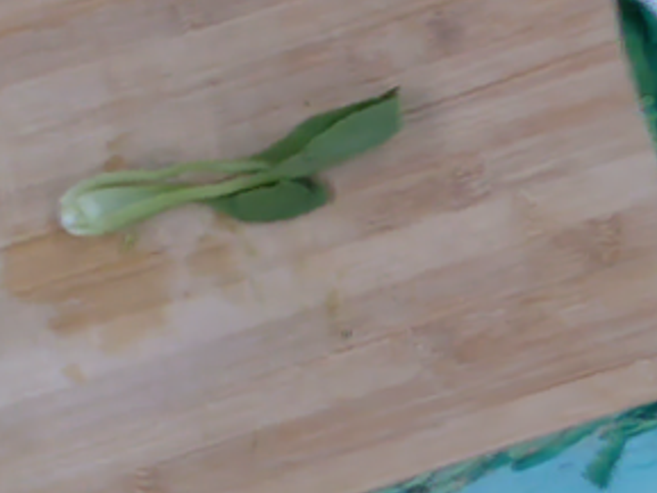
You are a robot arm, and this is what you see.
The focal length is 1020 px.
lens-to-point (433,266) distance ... 14.2 in.
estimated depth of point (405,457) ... 14.2 in.
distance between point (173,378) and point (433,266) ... 3.9 in.
